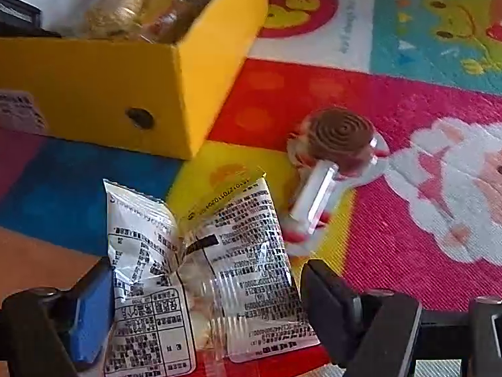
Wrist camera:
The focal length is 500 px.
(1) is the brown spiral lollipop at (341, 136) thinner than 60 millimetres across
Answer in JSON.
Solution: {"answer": true}
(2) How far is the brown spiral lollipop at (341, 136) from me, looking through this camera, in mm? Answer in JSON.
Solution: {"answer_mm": 277}
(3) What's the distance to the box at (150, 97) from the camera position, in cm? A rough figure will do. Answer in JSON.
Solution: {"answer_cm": 26}
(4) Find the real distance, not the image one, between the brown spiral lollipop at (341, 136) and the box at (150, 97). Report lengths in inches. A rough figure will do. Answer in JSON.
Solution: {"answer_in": 4}
